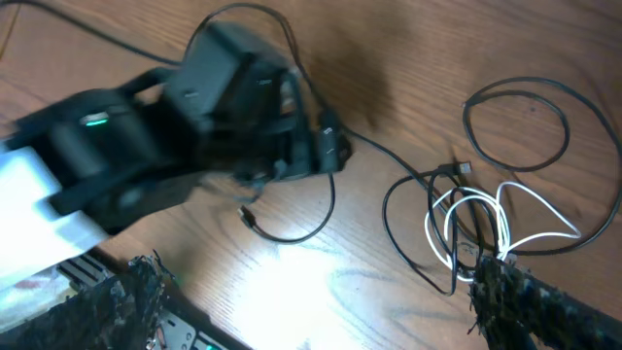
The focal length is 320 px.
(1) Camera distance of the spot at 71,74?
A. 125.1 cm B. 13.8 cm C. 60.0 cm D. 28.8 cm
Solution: C
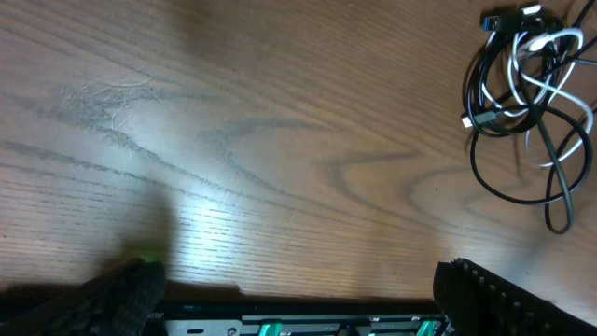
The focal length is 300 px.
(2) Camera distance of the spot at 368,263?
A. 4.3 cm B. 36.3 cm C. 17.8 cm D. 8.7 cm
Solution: B
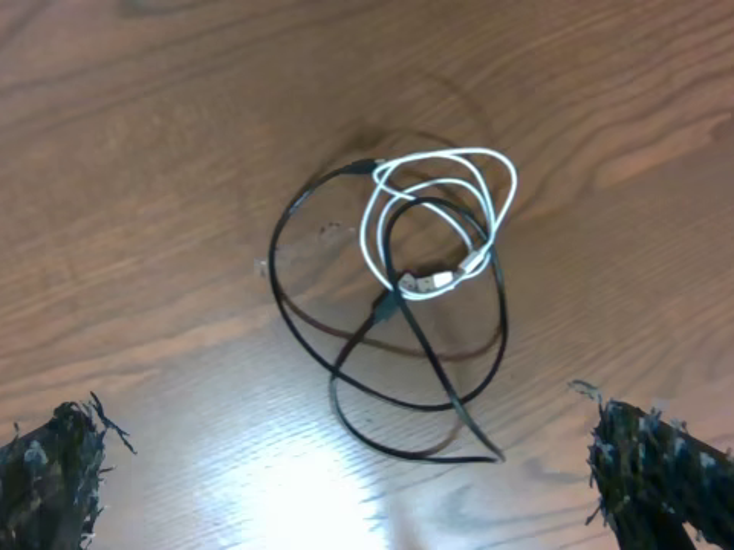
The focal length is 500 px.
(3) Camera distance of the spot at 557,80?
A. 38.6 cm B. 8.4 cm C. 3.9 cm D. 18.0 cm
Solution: A
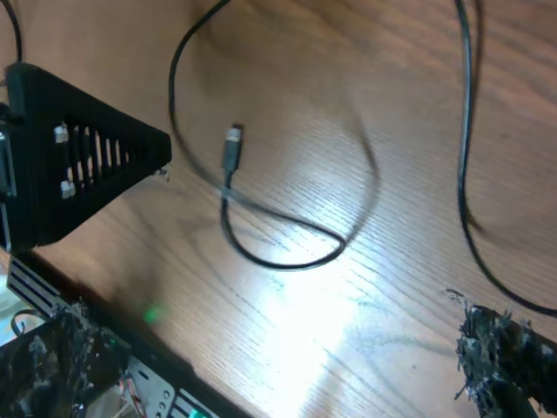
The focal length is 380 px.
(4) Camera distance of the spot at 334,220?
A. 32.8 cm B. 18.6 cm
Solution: A
